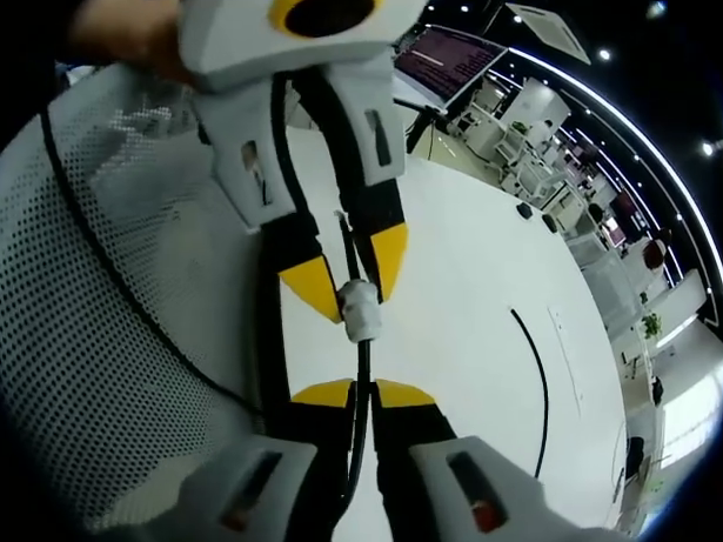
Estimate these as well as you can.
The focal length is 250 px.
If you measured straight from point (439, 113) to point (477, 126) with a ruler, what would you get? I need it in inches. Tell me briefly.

Roughly 171.2 inches.

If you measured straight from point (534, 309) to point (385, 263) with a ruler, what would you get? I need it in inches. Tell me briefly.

Roughly 18.8 inches.

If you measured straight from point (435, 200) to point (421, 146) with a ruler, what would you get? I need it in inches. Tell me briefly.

Roughly 108.7 inches.

